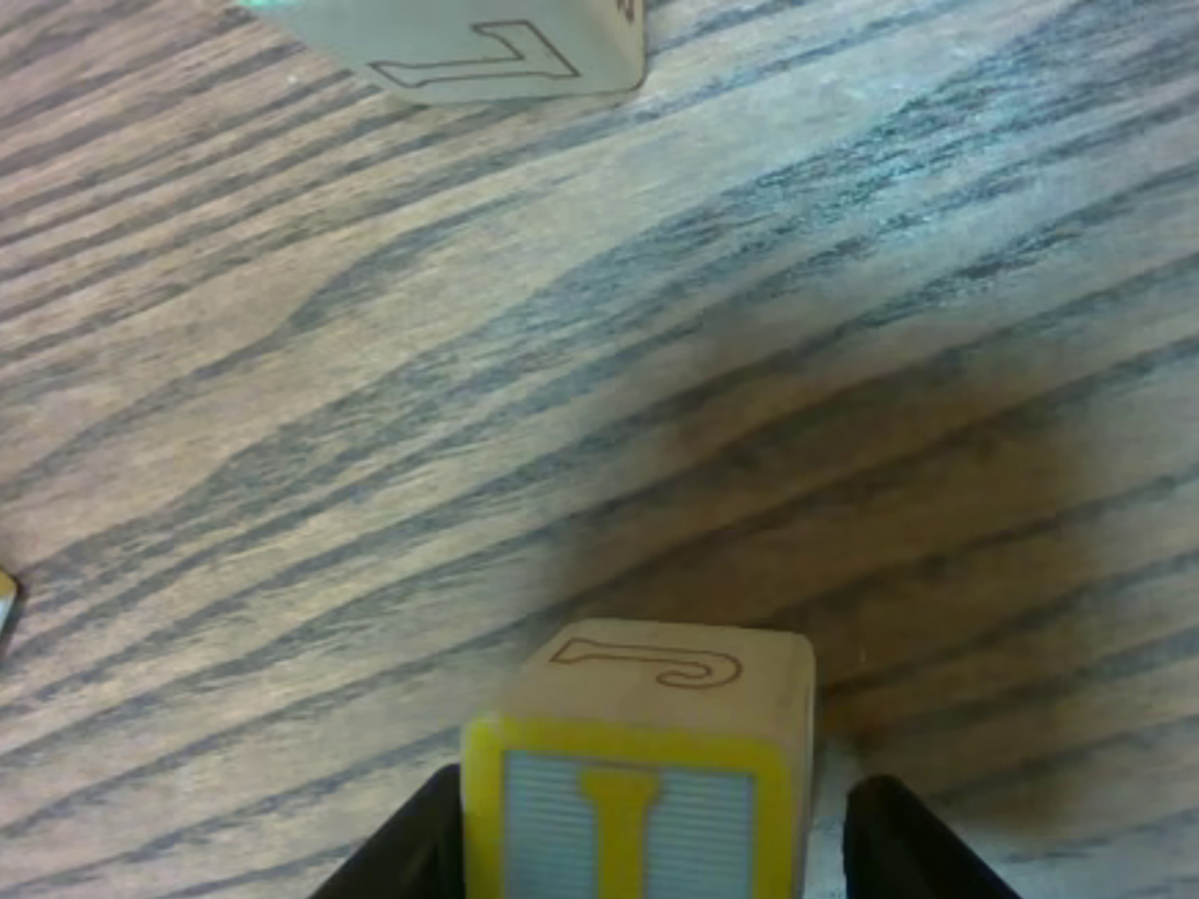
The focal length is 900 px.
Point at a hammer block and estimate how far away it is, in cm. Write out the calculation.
Location: (638, 748)
Opposite edges: (464, 806), (806, 806)
Size in the image = 806 - 464 = 342 px
Physical size: about 2.9 cm
Depth = focal length * physical size / size in the image = 900 * 2.9 / 342 = 7.6 cm
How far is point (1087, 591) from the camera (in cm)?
9.7
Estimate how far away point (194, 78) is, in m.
0.108
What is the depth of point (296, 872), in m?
0.120
